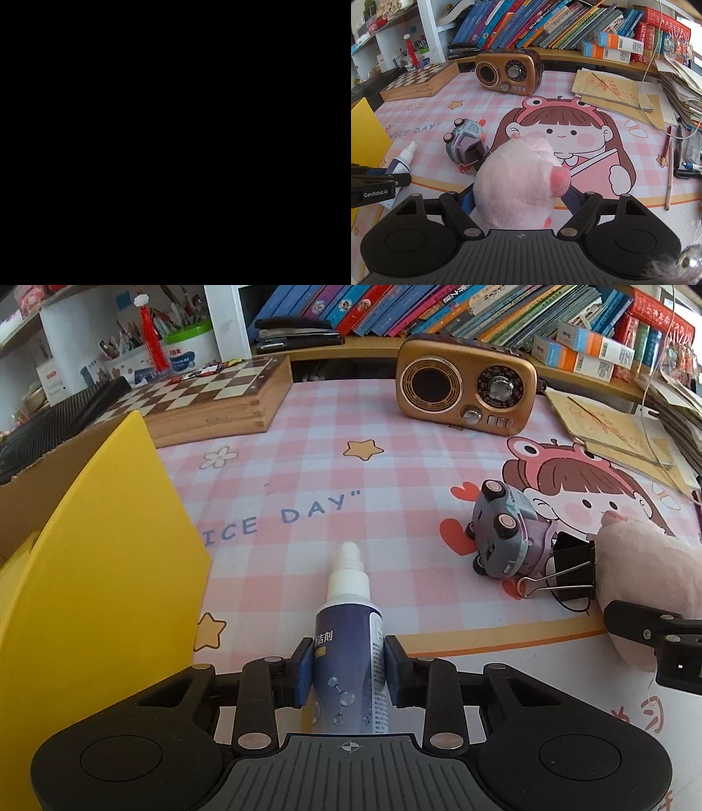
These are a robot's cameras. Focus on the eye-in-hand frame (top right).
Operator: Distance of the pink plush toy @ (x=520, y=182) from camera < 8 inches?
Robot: yes
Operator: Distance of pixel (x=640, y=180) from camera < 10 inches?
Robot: yes
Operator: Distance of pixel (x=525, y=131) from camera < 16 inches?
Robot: yes
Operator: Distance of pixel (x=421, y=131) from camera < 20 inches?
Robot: yes
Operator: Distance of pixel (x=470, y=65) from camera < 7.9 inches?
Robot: no
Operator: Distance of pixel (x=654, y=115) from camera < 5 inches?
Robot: no
